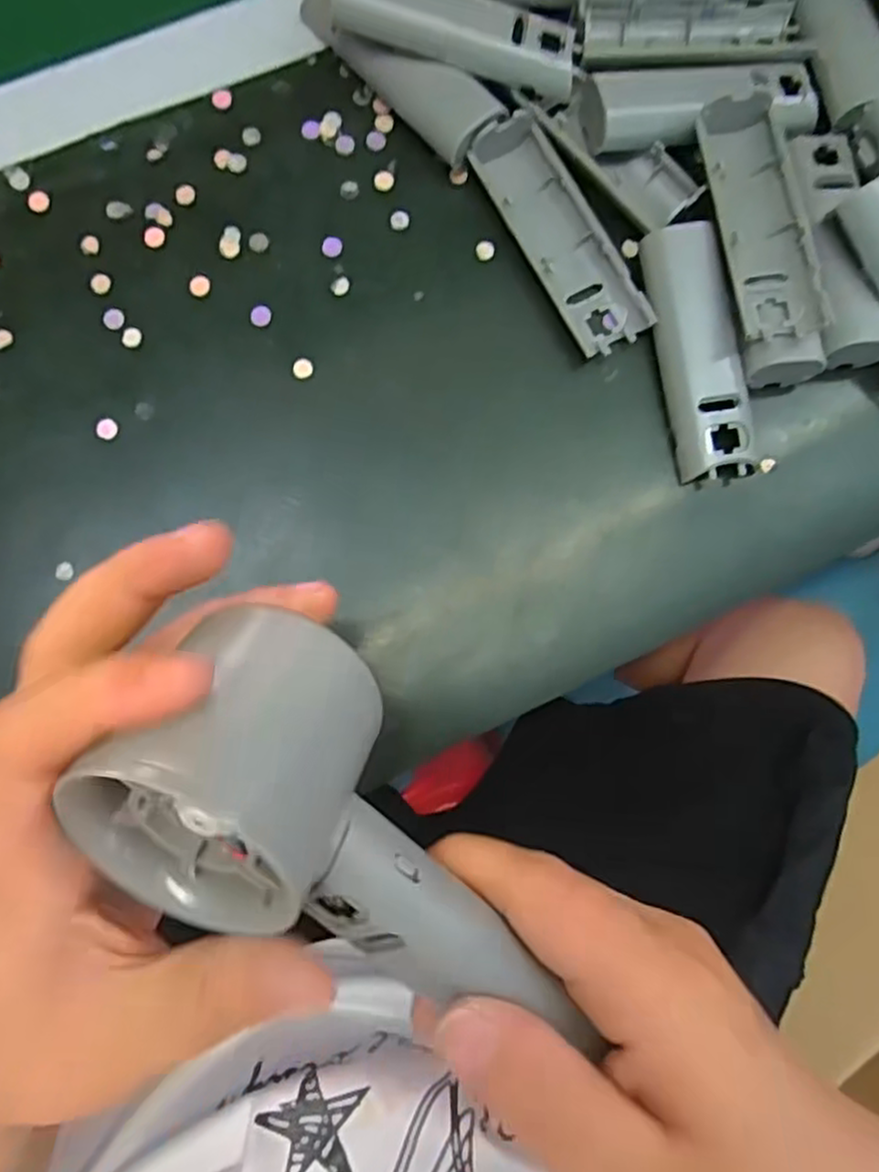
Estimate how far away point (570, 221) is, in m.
0.291
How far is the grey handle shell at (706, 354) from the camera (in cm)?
29.2
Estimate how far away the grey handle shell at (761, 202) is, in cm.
29.4
